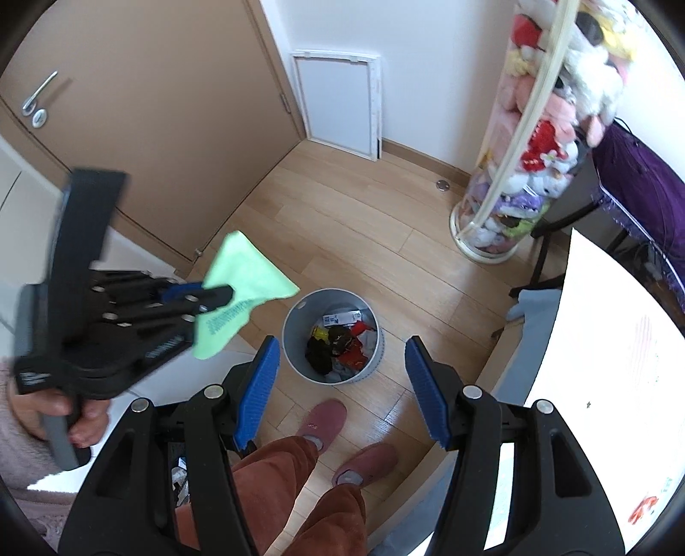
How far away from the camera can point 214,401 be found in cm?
7.1

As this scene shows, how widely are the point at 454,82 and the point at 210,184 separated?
0.94 metres

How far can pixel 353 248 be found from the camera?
933 millimetres

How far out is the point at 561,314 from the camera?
0.970 feet

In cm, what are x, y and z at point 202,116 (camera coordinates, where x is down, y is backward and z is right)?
(-54.6, -69.1, -48.1)

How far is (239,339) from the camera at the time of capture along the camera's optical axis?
833 millimetres

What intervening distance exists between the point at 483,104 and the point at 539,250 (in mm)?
584

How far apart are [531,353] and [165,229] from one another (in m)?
1.15

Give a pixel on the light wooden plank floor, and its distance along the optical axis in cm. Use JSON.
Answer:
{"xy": [343, 240], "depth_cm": 95.2}

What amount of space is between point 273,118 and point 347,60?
0.42m

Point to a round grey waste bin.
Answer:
(296, 355)

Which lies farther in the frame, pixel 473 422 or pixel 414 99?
pixel 414 99

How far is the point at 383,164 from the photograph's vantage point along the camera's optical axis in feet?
3.46

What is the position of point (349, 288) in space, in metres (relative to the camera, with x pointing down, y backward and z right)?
(0.044, -0.885, 0.025)

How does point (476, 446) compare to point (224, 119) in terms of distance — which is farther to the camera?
point (224, 119)

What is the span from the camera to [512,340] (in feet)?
1.71

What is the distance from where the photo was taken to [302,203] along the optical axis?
103.8 centimetres

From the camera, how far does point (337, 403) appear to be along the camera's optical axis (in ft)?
2.46

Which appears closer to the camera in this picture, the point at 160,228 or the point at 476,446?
the point at 476,446
